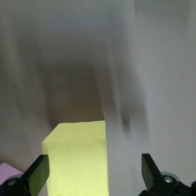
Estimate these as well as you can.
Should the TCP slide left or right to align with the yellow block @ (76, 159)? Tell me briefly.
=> My answer: left.
